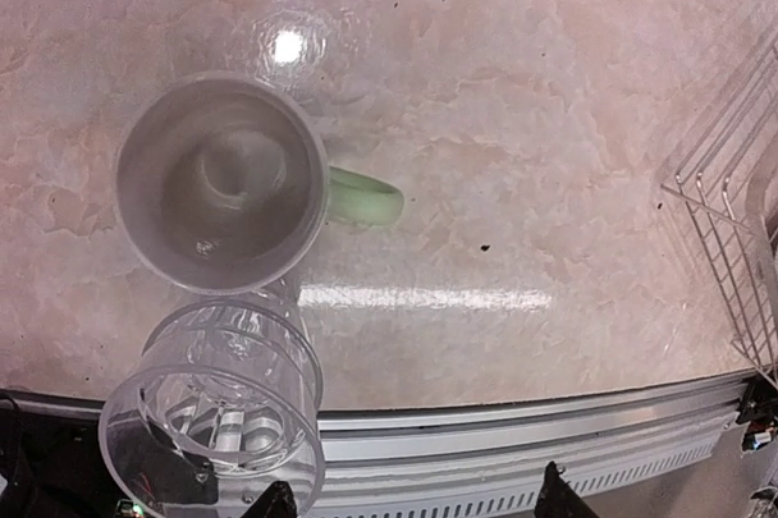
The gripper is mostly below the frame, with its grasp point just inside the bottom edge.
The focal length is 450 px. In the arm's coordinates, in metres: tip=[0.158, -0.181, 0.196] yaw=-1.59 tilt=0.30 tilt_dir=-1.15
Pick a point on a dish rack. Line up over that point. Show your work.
Dish rack: pixel (737, 173)
Going straight down, the gripper lands at: (325, 264)
Offset right in the image ≈ 0.374 m
Offset up in the image ≈ 0.056 m
Image right, in the arm's axes = (cos(yaw), sin(yaw)) = (cos(-1.59), sin(-1.59)) = (-0.019, -1.000)
Image up, in the arm's axes = (-sin(yaw), cos(yaw)) = (1.000, -0.019)
Move = offset right × image right + offset up × image up = 0.374 × (-0.019, -1.000) + 0.056 × (1.000, -0.019) = (0.049, -0.375) m
Goal = tip + move = (0.158, -0.181) + (0.049, -0.375) = (0.207, -0.556) m
Distance to move = √(0.049² + (-0.375)²) = 0.378 m
Lined up to begin with (within 0.02 m)? 0.378 ≥ 0.02, so no
